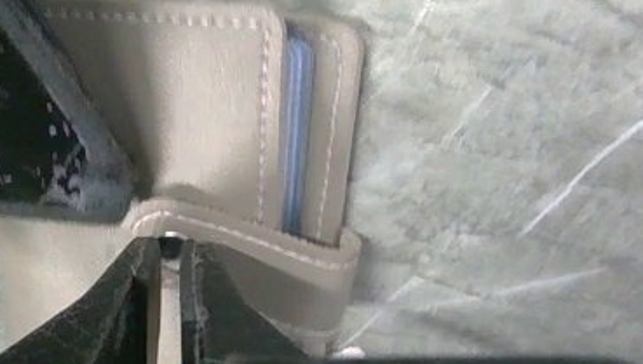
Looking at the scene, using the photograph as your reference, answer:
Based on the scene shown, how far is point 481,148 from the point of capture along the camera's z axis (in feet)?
0.488

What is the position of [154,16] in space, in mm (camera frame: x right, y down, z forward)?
(-32, -31, 139)

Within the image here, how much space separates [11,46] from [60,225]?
63 mm

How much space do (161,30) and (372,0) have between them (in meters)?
0.040

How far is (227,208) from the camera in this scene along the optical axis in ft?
0.494

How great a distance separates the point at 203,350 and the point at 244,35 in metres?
0.067

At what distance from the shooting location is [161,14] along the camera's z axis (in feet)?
0.455

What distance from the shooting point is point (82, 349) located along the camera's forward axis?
0.088 m

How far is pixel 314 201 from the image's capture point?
154 mm

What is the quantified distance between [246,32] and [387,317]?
6.9 centimetres

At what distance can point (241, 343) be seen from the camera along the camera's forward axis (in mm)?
92

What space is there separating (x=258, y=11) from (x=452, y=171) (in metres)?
0.049

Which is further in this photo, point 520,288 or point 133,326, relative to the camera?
point 520,288

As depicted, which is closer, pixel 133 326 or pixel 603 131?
pixel 133 326

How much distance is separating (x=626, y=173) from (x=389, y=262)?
0.047 meters

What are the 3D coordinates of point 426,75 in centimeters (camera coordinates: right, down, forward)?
(1.9, -2.0, 14.6)

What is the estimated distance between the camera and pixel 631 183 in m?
0.145

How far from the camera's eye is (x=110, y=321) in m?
0.099

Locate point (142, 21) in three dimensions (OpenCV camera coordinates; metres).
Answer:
(-0.034, -0.030, 0.139)

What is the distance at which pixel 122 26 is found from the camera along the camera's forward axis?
5.53 inches
